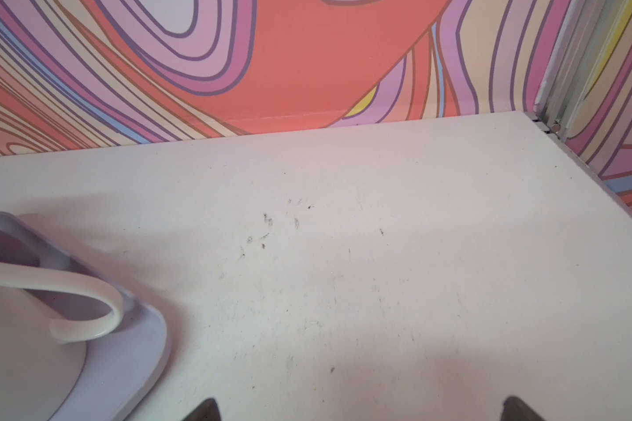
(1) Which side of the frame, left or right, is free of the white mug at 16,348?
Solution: Right.
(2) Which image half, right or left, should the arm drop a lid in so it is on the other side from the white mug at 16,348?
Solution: Right.
